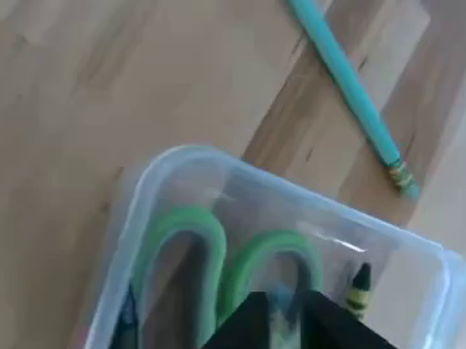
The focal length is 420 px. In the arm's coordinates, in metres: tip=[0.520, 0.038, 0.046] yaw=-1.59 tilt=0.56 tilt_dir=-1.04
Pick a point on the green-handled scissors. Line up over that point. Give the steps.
Green-handled scissors: at (225, 280)
Spot straight below the gripper: (224, 283)
Gap right in the image ≈ 0.001 m
Gap up in the image ≈ 0.000 m
Image right, in the arm's axes = (cos(yaw), sin(yaw)) = (cos(-1.59), sin(-1.59)) = (-0.019, -1.000)
Image up, in the arm's axes = (-sin(yaw), cos(yaw)) = (1.000, -0.019)
Move = gap right · image right + gap up · image up = 0.001 · (-0.019, -1.000) + 0.000 · (1.000, -0.019) = (0.000, -0.001) m
Target = tip + move = (0.520, 0.038) + (0.000, -0.001) = (0.520, 0.037) m
Length of the move = √(0.000² + (-0.001)²) = 0.001 m
Lined up before the move (within 0.02 m)? 0.001 < 0.02, so yes
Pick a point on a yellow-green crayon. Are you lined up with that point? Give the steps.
Yellow-green crayon: at (361, 281)
Spot straight below the gripper: (224, 283)
Gap right in the image ≈ 0.061 m
Gap up in the image ≈ -0.005 m
Image right, in the arm's axes = (cos(yaw), sin(yaw)) = (cos(-1.59), sin(-1.59)) = (-0.019, -1.000)
Image up, in the arm's axes = (-sin(yaw), cos(yaw)) = (1.000, -0.019)
Move = gap right · image right + gap up · image up = 0.061 · (-0.019, -1.000) + (-0.005) · (1.000, -0.019) = (-0.006, -0.061) m
Target = tip + move = (0.520, 0.038) + (-0.006, -0.061) = (0.514, -0.023) m
Length of the move = √((-0.006)² + (-0.061)²) = 0.061 m
Lined up (within 0.02 m)? 0.061 ≥ 0.02, so no
